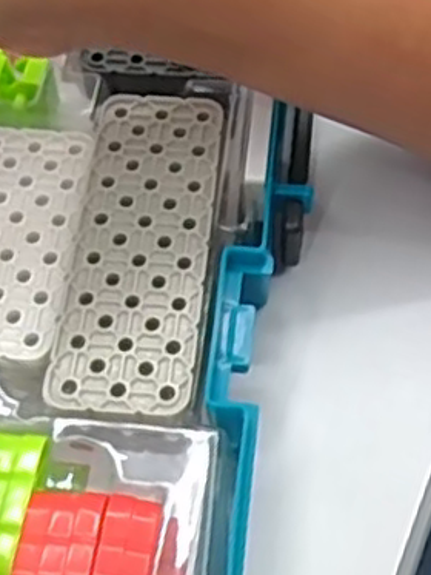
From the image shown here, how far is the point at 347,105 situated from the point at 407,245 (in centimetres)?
6.5

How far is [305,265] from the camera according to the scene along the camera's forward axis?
0.955ft

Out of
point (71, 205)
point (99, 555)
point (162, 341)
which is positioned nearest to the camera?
point (99, 555)

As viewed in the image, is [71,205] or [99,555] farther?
[71,205]

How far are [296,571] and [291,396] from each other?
50 mm

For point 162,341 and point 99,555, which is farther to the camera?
point 162,341

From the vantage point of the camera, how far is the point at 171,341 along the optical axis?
9.43 inches

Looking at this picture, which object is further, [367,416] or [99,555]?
[367,416]

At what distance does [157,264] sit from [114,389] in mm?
38

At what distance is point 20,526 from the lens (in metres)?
0.221

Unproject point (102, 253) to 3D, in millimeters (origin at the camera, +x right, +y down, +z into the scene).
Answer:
(-31, -10, 253)

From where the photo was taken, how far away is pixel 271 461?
0.866 feet

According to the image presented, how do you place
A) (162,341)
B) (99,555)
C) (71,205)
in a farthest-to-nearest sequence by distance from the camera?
(71,205) > (162,341) > (99,555)

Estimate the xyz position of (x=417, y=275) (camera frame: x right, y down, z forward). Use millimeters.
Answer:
(66, -4, 288)

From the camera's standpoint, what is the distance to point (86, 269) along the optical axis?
251 millimetres

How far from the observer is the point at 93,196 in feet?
0.858

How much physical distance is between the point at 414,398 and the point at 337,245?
0.056 meters

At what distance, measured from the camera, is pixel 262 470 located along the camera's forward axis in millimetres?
263

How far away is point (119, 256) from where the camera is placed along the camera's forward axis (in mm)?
252

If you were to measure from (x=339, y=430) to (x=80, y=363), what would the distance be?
8.2 centimetres

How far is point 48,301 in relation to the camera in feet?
0.832

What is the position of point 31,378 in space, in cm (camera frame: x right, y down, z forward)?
(-4.8, 2.4, 24.1)

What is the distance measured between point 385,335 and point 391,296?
13 millimetres
